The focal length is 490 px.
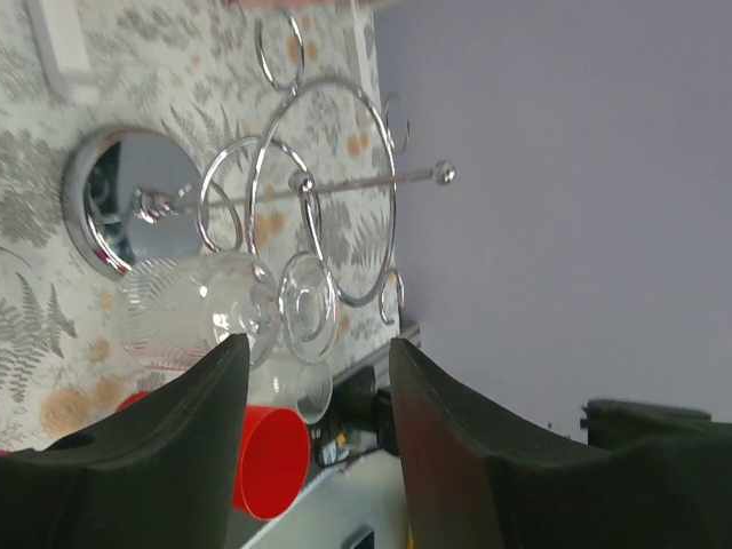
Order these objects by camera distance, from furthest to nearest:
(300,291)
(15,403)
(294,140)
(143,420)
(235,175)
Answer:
(294,140), (235,175), (15,403), (300,291), (143,420)

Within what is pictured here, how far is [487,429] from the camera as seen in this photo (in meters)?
0.079

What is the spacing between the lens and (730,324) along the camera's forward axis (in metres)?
0.779

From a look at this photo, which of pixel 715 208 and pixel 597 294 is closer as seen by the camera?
pixel 715 208

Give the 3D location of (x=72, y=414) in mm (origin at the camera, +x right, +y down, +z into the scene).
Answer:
(-247, 118, 392)

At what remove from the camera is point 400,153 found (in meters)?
0.949

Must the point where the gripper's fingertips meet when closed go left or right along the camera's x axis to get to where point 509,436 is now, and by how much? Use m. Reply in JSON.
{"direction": "right", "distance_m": 0.036}

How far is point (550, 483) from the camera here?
1.82 inches

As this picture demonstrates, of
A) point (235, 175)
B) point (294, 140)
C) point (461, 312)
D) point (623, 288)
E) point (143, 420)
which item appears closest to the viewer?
point (143, 420)

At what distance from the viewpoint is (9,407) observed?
0.349m

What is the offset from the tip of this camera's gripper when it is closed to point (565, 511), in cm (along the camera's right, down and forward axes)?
(3.3, 0.3, -10.0)

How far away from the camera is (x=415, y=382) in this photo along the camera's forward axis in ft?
0.343

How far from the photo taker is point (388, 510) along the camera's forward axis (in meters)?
0.899

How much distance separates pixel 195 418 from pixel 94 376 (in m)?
0.392

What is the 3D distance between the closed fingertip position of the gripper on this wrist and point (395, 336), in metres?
0.798

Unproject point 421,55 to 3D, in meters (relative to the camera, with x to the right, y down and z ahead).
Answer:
(0.099, -0.399, 0.908)

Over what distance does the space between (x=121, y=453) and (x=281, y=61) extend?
66.1 cm

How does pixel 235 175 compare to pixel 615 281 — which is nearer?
pixel 235 175

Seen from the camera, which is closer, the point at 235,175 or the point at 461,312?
the point at 235,175

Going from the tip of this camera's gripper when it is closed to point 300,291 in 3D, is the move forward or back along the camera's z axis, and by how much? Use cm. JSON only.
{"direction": "forward", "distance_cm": 9.9}

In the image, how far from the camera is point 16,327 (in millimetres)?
354

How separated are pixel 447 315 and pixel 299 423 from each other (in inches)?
24.69

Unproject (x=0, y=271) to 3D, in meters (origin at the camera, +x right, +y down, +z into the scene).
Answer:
(-0.274, -0.002, 0.345)

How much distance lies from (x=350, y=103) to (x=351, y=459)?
568mm

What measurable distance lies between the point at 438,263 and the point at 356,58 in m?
0.403

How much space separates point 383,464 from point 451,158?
0.571m

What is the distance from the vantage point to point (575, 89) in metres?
0.809
